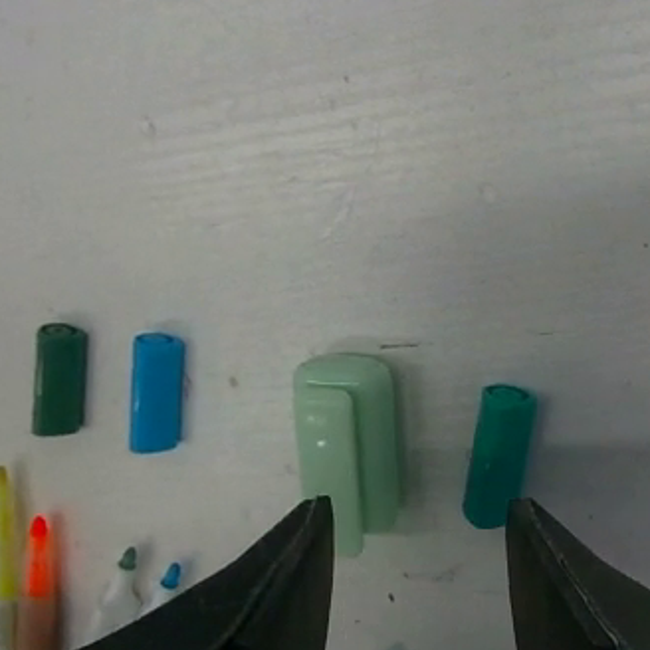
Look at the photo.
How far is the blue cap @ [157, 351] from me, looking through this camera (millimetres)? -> 198 mm.
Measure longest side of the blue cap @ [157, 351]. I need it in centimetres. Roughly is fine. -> 3 cm.
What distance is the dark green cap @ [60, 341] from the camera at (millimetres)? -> 208 mm.
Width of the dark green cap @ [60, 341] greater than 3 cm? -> Nope.
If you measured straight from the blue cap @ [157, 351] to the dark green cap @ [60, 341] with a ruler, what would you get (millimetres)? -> 32 mm.
